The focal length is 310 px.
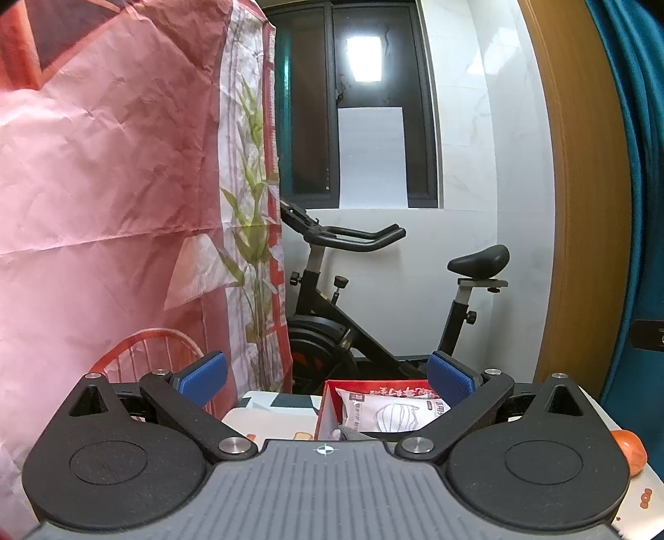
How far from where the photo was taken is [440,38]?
1085 mm

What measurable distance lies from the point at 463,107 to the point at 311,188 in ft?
2.814

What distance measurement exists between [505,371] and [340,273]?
0.855m

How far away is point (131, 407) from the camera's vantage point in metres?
0.079

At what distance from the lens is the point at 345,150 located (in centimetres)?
144.1

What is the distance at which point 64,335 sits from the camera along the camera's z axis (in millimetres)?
252

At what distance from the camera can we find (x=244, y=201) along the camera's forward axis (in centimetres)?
75.1

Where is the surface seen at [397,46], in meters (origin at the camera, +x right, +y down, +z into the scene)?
(0.377, -1.237, 1.274)

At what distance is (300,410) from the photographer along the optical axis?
705 mm

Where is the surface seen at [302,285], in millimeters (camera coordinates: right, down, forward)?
(-90, 26, 1154)

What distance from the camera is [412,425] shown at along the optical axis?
20.50 inches

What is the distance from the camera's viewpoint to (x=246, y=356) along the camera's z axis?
789mm

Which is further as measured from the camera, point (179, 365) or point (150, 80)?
point (179, 365)

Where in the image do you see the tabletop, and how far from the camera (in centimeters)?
[273,420], 66.3 centimeters

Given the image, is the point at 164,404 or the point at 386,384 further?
the point at 386,384

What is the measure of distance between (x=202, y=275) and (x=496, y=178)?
4.157ft

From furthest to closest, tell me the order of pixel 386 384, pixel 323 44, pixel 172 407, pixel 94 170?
1. pixel 323 44
2. pixel 386 384
3. pixel 94 170
4. pixel 172 407

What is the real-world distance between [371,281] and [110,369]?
117.3 cm
